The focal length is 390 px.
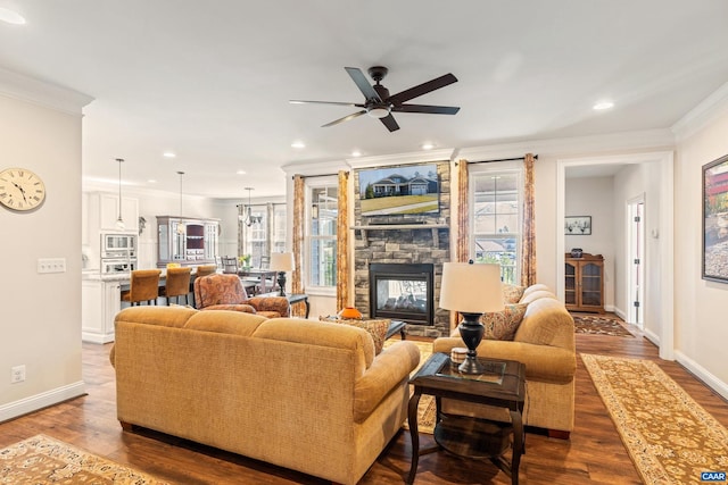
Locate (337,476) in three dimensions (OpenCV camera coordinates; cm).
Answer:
(-14, 123, 208)

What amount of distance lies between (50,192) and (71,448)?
2.06m

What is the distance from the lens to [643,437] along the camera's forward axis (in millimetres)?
2699

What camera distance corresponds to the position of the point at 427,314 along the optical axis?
582cm

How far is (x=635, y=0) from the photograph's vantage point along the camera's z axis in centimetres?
214

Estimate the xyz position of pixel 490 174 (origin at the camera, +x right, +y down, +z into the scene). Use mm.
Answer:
(1814, -976, 5641)

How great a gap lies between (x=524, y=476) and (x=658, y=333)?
409 centimetres

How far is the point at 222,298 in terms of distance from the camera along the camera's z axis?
508cm

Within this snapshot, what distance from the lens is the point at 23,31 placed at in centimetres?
244

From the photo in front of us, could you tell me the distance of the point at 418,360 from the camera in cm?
272

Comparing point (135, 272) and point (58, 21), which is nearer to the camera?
point (58, 21)

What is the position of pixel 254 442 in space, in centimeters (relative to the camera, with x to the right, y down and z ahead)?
(-64, 116, 229)

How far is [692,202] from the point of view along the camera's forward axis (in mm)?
4176

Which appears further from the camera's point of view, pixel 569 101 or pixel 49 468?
pixel 569 101

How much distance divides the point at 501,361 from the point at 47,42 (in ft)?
11.9

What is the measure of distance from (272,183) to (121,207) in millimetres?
3371

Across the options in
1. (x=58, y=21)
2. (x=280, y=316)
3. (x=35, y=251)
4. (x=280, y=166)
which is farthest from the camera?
(x=280, y=166)

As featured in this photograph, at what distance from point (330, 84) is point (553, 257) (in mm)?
3648

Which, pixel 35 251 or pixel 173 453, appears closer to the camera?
pixel 173 453

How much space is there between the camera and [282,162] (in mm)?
6500

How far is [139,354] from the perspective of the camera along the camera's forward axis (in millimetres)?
2631

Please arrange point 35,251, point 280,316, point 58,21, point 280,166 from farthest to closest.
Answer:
point 280,166, point 280,316, point 35,251, point 58,21

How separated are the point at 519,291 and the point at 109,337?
5.38m
